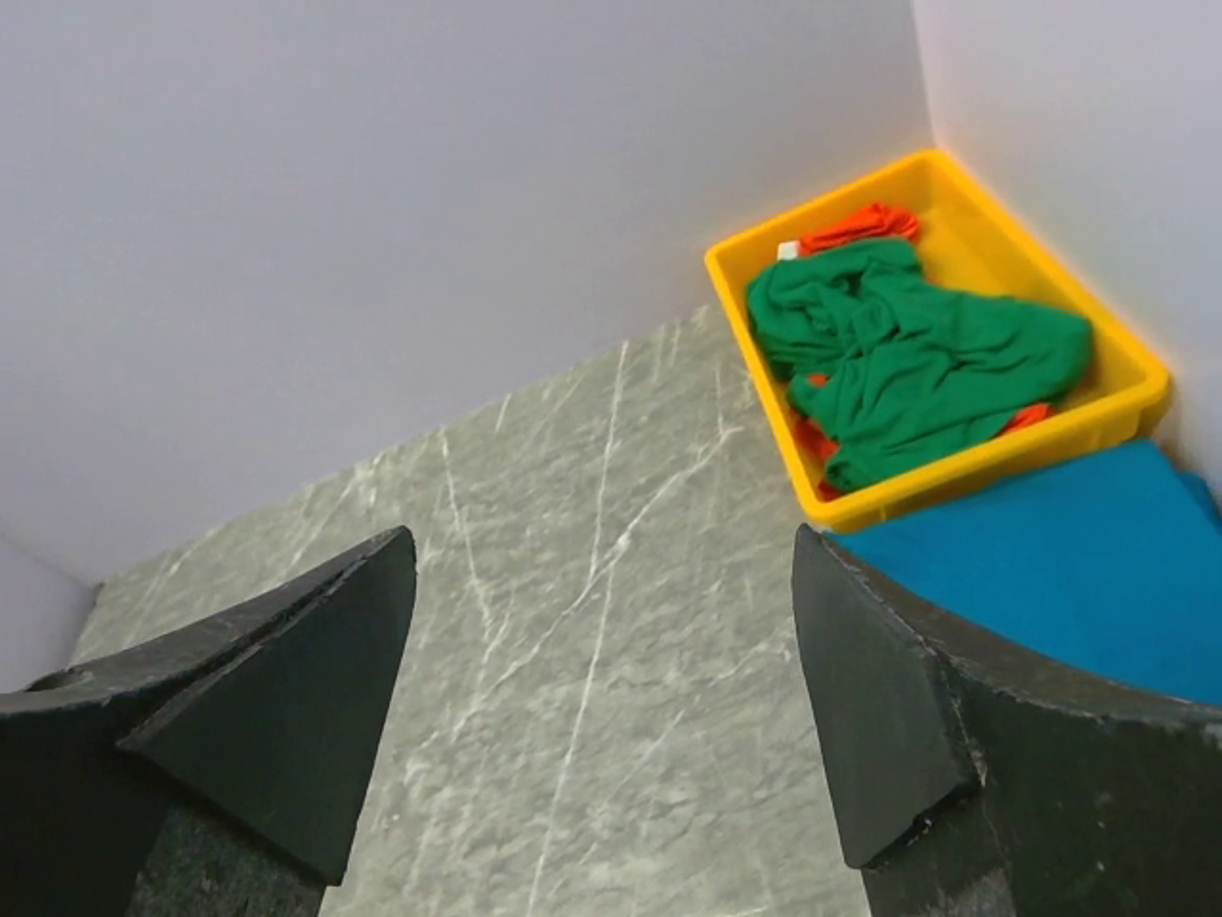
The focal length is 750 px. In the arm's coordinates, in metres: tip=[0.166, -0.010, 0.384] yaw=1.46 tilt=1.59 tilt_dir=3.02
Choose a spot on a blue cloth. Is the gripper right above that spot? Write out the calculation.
Blue cloth: at (1089, 558)
Going straight down, the gripper lands at: (913, 909)
Gap right in the picture ≈ 0.152 m
Gap up in the picture ≈ 0.176 m
Picture right, in the arm's axes = (cos(yaw), sin(yaw)) = (cos(1.46), sin(1.46)) = (0.111, 0.994)
Picture up, in the arm's axes = (-sin(yaw), cos(yaw)) = (-0.994, 0.111)
Move = gap right × picture right + gap up × picture up = 0.152 × (0.111, 0.994) + 0.176 × (-0.994, 0.111) = (-0.158, 0.171) m
Target = tip + move = (0.166, -0.010) + (-0.158, 0.171) = (0.008, 0.161) m
Distance to move = √((-0.158)² + 0.171²) = 0.233 m
Lined up (within 0.02 m)? 0.233 ≥ 0.02, so no
